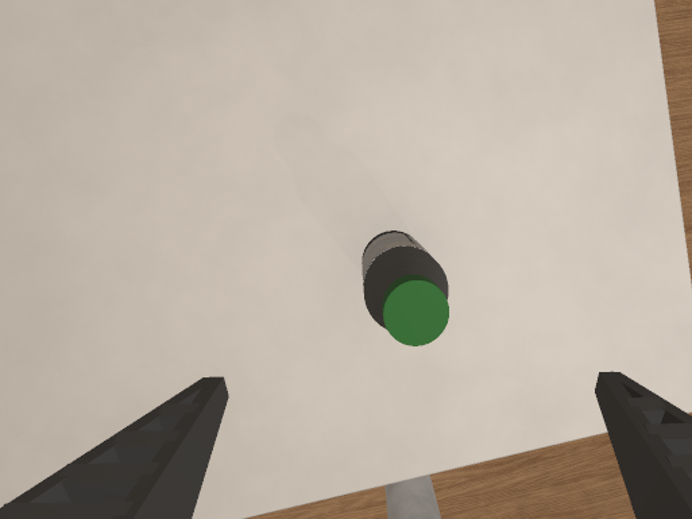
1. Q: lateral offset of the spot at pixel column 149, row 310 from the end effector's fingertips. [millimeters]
Estimate: 181 millimeters to the left.
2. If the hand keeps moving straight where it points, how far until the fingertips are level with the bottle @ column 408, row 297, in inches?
Looks like 3.7 inches.
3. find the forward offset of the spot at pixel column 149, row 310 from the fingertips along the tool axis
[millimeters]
Still 184 millimeters.
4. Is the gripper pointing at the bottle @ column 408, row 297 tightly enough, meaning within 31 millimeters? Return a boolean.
False
